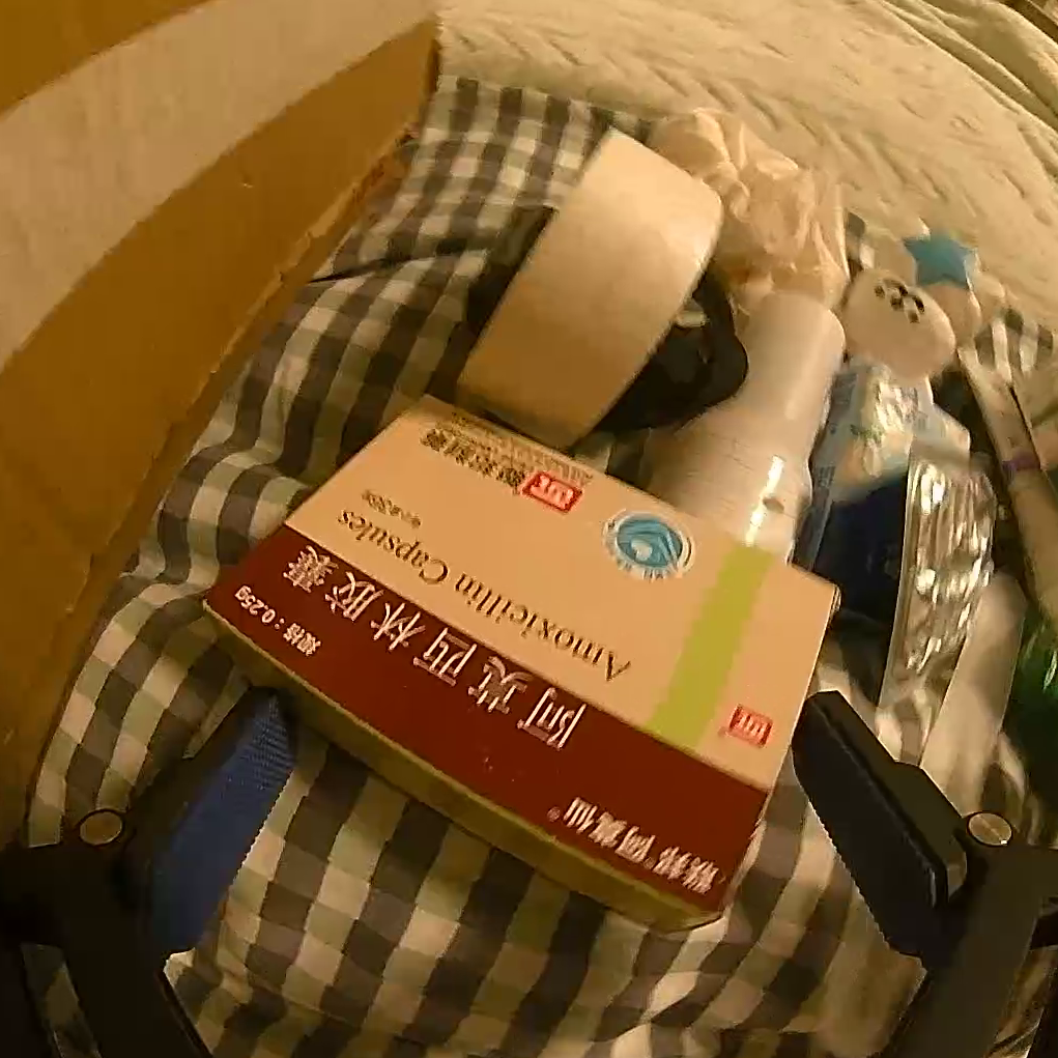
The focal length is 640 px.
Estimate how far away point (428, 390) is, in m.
0.178
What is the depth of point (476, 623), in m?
0.108
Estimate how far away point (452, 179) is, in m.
0.211
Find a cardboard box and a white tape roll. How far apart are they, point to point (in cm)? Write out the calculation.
Cardboard box: at (553, 656), depth ~ 10.6 cm
White tape roll: at (617, 263), depth ~ 11.8 cm
Gap in the image plane ~ 7.4 cm
Depth gap = 11.8 - 10.6 = 1.2 cm
Distance = sqrt(gap in the image plane**2 + depth gap**2) = sqrt(7.4**2 + 1.2**2) = 7.5 cm
